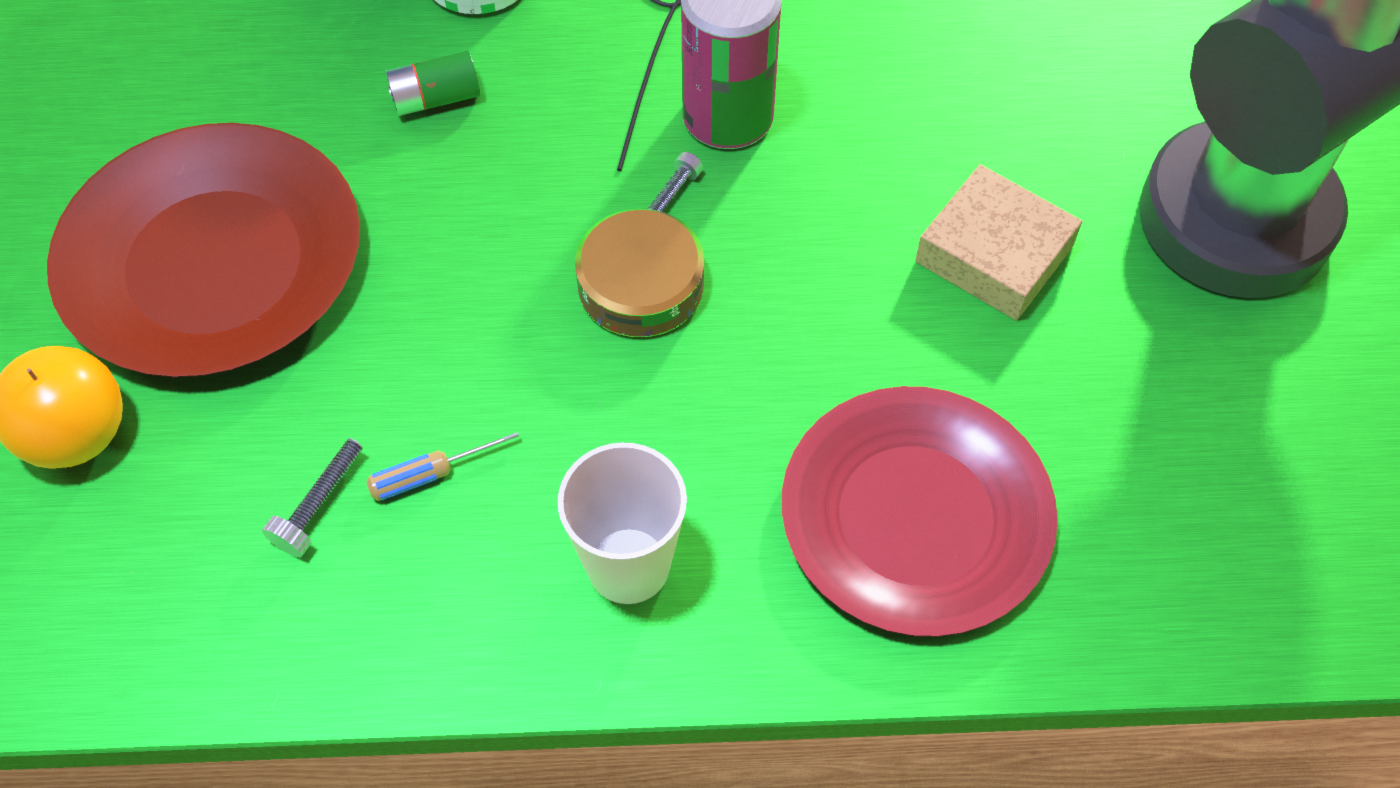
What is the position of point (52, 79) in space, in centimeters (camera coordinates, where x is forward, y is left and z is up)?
(111.4, 47.6, 23.1)

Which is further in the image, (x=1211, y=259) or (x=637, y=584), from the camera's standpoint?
(x=1211, y=259)

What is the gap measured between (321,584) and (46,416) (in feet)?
0.62

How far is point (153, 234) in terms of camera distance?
1040 millimetres

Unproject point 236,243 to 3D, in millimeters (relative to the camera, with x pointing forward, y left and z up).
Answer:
(1037, 317, 103)

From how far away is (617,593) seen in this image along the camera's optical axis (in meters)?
0.89

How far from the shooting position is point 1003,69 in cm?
112.0

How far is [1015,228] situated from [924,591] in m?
0.26

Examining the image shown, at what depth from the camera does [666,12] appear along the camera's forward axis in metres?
1.15

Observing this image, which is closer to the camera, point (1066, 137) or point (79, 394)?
point (79, 394)

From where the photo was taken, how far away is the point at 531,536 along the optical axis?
933mm

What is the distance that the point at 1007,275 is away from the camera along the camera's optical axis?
993 mm

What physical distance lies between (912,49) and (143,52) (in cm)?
57.2

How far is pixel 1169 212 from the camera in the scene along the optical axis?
39.87 inches

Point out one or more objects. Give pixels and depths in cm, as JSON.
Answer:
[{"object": "bolt", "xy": [682, 173], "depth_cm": 105.6}, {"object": "can", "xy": [640, 272], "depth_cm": 98.8}]

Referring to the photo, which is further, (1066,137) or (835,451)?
(1066,137)

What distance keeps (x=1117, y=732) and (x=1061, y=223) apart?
2.558ft

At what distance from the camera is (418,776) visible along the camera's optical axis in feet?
5.17
